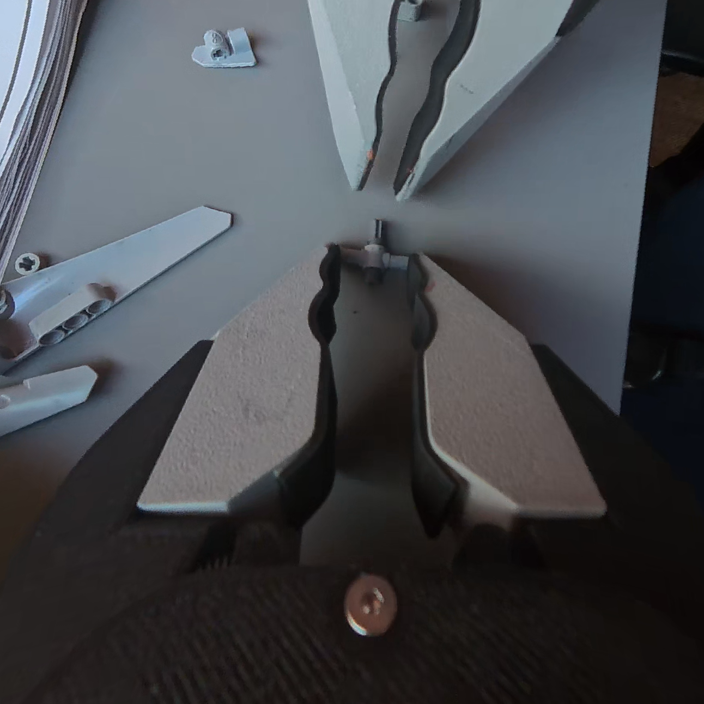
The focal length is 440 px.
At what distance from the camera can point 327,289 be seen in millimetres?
113

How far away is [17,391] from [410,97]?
6.49 inches

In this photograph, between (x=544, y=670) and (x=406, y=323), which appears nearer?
(x=544, y=670)

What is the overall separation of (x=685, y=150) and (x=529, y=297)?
42.0cm

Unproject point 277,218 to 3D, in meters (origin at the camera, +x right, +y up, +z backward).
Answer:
(-0.027, 0.049, -0.153)

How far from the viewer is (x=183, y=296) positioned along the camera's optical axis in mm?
149

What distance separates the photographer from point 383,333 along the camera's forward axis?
5.90 inches

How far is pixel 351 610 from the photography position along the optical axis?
0.179 feet

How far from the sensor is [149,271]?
147mm

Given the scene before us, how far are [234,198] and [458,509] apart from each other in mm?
128

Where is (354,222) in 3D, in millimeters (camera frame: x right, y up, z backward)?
(1, 48, -153)

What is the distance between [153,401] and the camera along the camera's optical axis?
85 mm

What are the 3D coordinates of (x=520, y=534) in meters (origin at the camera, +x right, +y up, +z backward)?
(0.024, -0.025, -0.066)

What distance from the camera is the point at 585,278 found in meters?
0.154

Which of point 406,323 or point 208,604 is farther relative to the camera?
point 406,323

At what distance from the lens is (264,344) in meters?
0.096

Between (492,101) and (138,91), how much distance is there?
12.9 centimetres

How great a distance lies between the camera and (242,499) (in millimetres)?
69

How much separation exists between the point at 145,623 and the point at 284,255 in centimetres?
11.7

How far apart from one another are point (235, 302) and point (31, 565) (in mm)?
97
